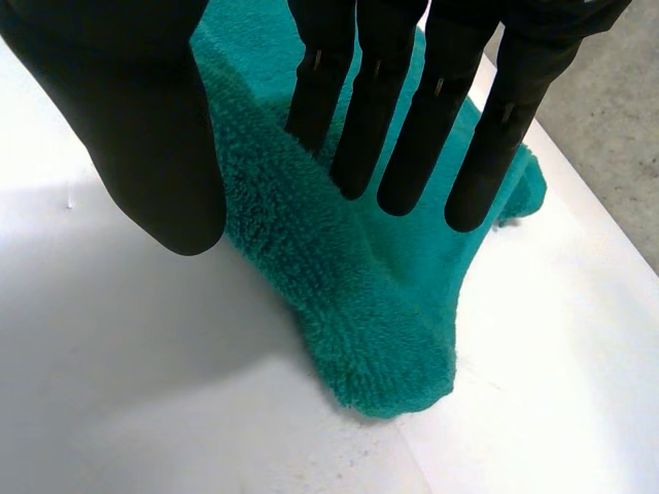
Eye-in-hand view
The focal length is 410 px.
Question: hey which is further back, the surface at (x=586, y=129) or the surface at (x=270, y=440)
Answer: surface at (x=586, y=129)

Question: Depth of the surface at (x=642, y=193) from the viewer in centimetres?
Answer: 52.1

Question: The surface at (x=230, y=246) or the surface at (x=196, y=470), farther from camera?
Answer: surface at (x=230, y=246)

Question: please estimate depth for the surface at (x=201, y=468)
Report lengths in centimetres.
Answer: 10.8

Question: Now find how far the surface at (x=270, y=440) is from the surface at (x=642, y=193). Report lengths in centimetres.
Answer: 59.7

